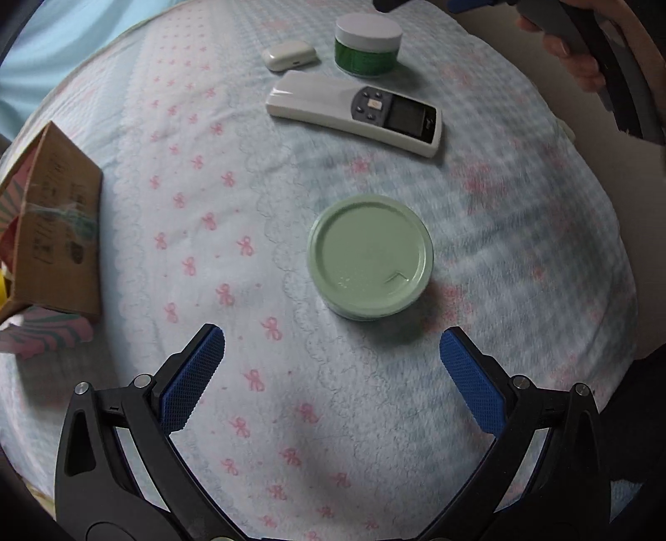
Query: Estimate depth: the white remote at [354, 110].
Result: Approx. 192 millimeters.
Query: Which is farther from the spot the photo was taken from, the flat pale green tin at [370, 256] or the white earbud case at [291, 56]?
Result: The white earbud case.
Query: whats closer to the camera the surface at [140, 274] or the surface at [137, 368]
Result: The surface at [137, 368].
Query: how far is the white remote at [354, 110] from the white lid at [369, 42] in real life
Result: Approx. 82 millimeters.
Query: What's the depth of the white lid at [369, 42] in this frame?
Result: Approx. 179 millimeters.
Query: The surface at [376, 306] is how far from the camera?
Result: Approx. 130 millimeters.
